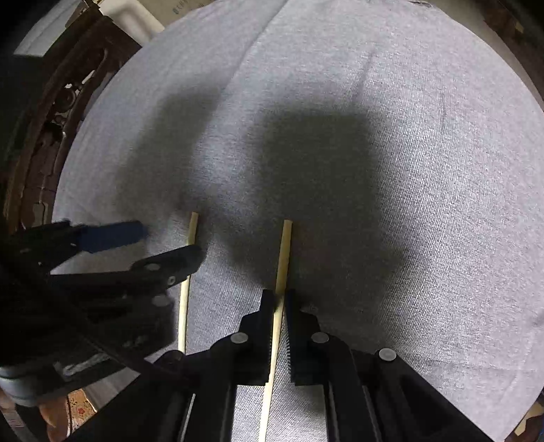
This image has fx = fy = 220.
Query: Find the depth of the pale wooden chopstick at x=284, y=252. Use m.
Result: 0.116
Query: Need depth of the point at x=386, y=309 from the camera. Use m.
Result: 0.098
Query: what depth is the point at x=440, y=111 at
Use m.
Result: 0.101
Query: Which one is more in the foreground, the point at x=226, y=157 or the point at x=428, y=296?
Result: point at x=428, y=296
Query: How far back from the lens is the point at x=383, y=292? Use m.
Result: 0.100
Query: How far into the scene is the point at x=334, y=151, counting from the camera? Use m.
Result: 0.118
Query: So how far is the point at x=329, y=84 from the pale wooden chopstick at x=284, y=252? Use m.
Result: 0.118
Query: Distance of the point at x=329, y=84 from camera < 0.2 m? Return a boolean.
Result: True
